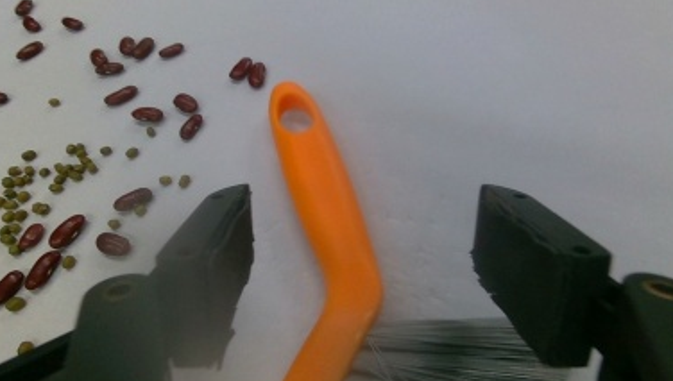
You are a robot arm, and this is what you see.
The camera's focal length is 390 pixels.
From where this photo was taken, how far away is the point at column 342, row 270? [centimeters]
Close to 13.6 centimeters.

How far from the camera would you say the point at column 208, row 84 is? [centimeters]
Looks like 20.5 centimeters.

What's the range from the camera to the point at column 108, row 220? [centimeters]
Roughly 16.1 centimeters.

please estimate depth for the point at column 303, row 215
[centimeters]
Depth: 15.1 centimeters.

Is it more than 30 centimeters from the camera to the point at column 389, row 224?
no

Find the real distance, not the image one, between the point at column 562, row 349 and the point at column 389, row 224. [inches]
Somewhere around 3.5 inches.

